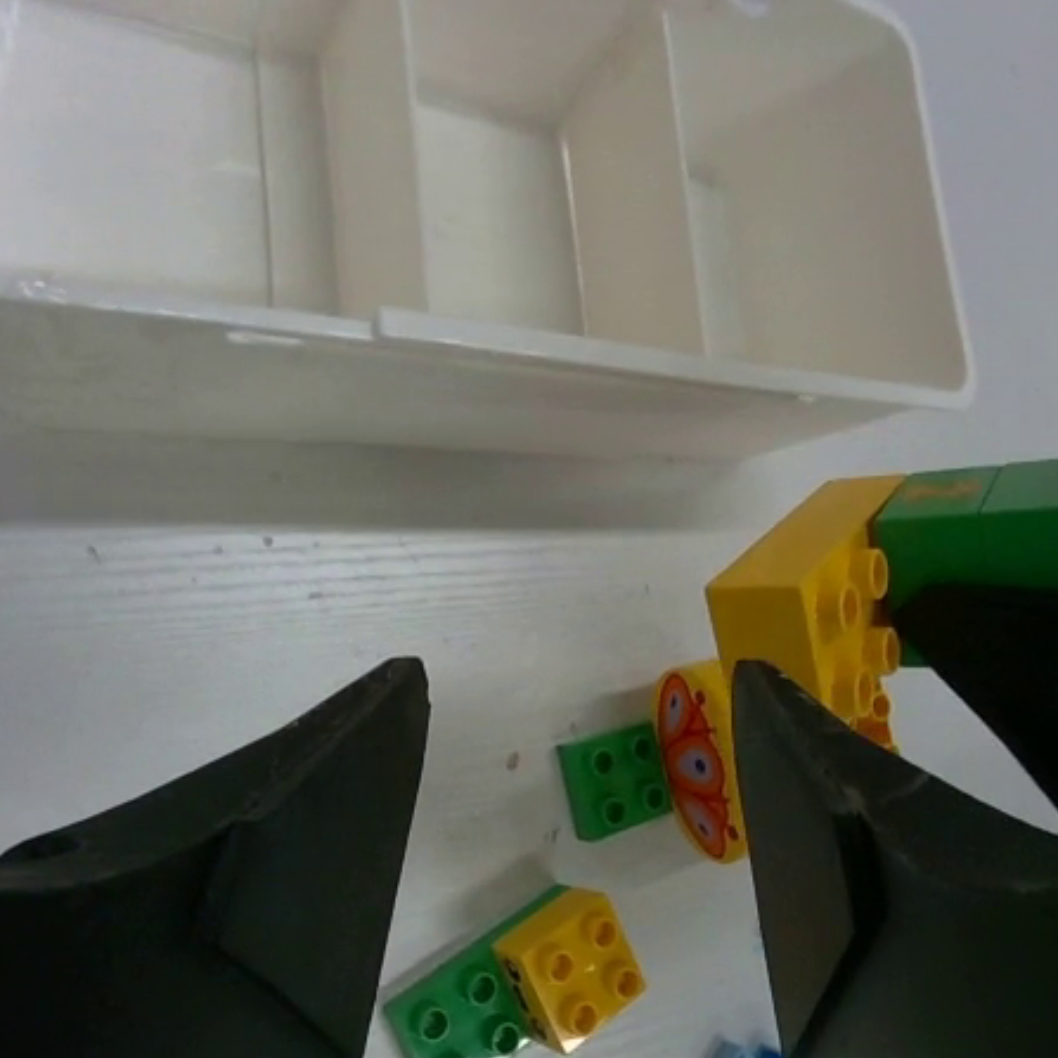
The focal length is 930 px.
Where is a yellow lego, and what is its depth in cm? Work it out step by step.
Position in the image: (566, 962)
Opposite edges: (543, 910), (600, 1025)
Size in the image = √((600 - 543)² + (1025 - 910)²) = 128 px
Real size ≈ 3.4 cm
Depth = focal length × real size / size in the image = 930 × 3.4 / 128 = 24.7 cm
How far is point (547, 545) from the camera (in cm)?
30.8
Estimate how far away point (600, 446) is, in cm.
30.5
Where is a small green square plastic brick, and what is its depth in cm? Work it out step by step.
Position in the image: (614, 772)
Opposite edges: (603, 734), (626, 828)
Size in the image = √((626 - 603)² + (828 - 734)²) = 97 px
Real size ≈ 3.0 cm
Depth = focal length × real size / size in the image = 930 × 3.0 / 97 = 28.8 cm
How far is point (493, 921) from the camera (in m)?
0.28
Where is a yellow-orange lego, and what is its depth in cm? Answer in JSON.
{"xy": [798, 607], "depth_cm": 15.5}
